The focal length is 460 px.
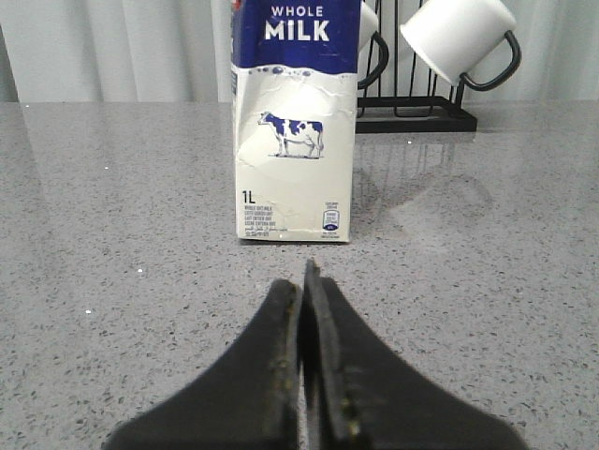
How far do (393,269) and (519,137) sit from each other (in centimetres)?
33.0

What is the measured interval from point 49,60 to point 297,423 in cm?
71.0

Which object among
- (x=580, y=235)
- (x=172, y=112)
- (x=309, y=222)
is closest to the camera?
(x=309, y=222)

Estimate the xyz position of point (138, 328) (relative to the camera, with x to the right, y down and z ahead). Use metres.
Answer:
(-0.080, 0.060, 0.230)

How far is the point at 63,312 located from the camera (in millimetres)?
242

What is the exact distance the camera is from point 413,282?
26.4 cm

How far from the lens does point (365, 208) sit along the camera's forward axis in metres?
0.352

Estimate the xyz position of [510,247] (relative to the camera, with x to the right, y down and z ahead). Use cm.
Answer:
(13.6, 2.6, 29.9)

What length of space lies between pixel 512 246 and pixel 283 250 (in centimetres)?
14.8

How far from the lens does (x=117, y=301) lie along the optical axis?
0.249m

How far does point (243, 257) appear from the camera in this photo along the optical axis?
288mm

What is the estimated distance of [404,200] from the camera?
36.6cm

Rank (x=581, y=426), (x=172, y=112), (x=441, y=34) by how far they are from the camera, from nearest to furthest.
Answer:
(x=581, y=426), (x=441, y=34), (x=172, y=112)

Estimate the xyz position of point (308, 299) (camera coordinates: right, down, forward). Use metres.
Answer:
(0.002, 0.021, 0.103)

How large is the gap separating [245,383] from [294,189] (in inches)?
8.56

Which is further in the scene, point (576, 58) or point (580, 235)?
point (576, 58)

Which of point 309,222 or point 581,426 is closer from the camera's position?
point 581,426

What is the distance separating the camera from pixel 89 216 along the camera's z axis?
0.343 m

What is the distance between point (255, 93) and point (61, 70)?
0.522 meters

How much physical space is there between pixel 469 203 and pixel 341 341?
308 millimetres

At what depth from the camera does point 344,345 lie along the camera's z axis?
7.9 centimetres

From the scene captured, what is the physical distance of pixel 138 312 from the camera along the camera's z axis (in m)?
0.241

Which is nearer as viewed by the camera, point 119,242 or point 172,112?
point 119,242
